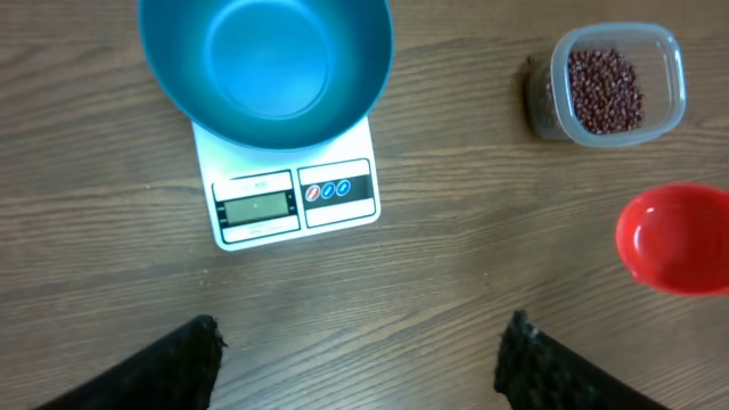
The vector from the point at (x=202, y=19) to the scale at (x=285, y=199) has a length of 154 millimeters.
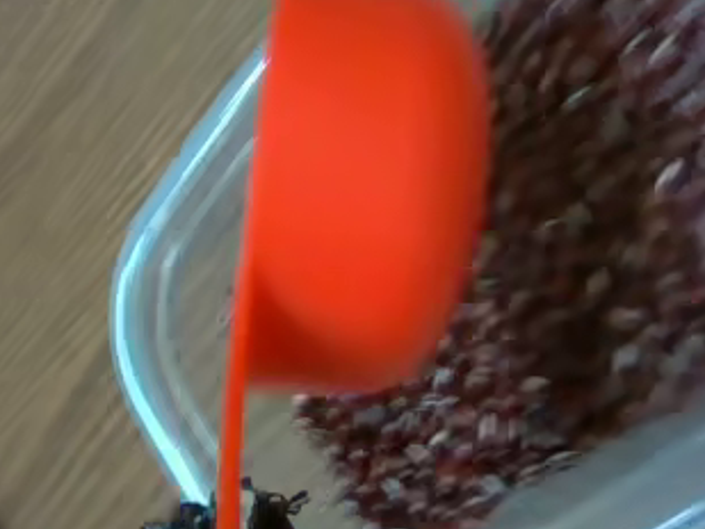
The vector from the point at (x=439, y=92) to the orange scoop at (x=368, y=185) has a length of 17 millimeters.
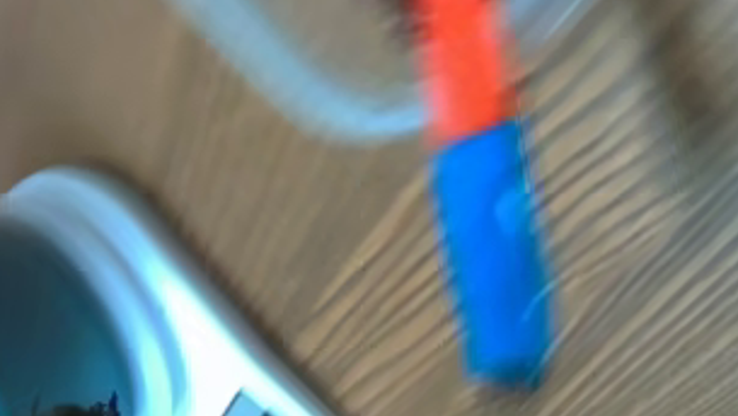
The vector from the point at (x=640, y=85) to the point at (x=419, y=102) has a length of 78 millimeters.
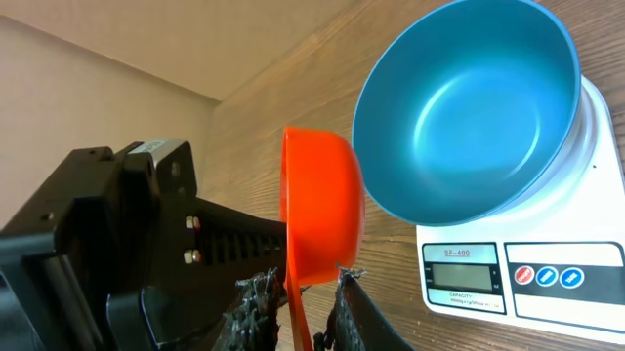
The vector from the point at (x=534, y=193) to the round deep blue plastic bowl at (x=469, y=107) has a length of 91 millimeters.
